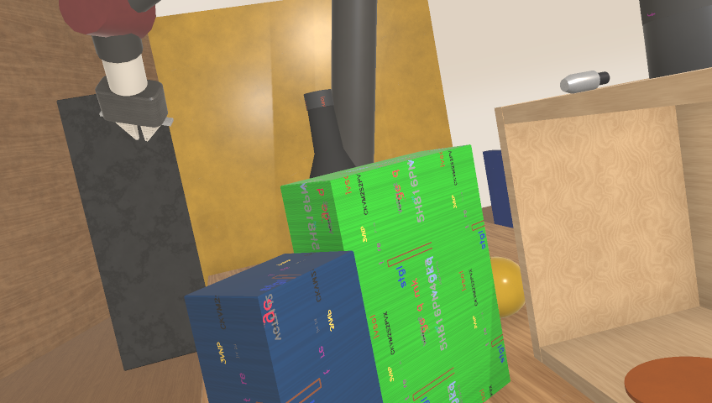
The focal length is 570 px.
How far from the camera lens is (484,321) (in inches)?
19.64

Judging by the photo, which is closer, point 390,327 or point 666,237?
point 390,327

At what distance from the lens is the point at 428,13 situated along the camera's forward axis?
4.460 ft

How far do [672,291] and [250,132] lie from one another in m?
0.94

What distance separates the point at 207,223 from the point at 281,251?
178 mm

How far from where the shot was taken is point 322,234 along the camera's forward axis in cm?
40.7

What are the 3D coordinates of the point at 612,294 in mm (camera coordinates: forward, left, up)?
(553, -251, -91)

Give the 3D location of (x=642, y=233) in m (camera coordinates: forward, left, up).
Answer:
(0.553, -0.280, -0.032)

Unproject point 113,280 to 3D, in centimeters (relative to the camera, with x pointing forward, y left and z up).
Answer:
(267.8, 114.5, -37.5)

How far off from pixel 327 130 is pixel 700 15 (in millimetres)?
342

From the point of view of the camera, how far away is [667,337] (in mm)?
514

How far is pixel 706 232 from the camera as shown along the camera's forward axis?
1.771 feet

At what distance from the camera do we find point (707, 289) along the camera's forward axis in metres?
0.55

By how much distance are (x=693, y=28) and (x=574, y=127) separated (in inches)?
6.31

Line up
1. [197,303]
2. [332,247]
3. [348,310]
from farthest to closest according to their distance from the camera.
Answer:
[332,247]
[348,310]
[197,303]

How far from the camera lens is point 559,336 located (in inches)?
21.58

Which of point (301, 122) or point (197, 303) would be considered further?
point (301, 122)

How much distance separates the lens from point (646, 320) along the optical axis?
1.838 ft

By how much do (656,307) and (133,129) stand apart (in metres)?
0.79

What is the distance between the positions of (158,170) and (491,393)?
245.4cm

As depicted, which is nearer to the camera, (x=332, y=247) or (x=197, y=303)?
(x=197, y=303)

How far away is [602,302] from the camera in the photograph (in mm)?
552

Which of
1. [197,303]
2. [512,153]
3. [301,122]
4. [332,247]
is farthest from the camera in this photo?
[301,122]
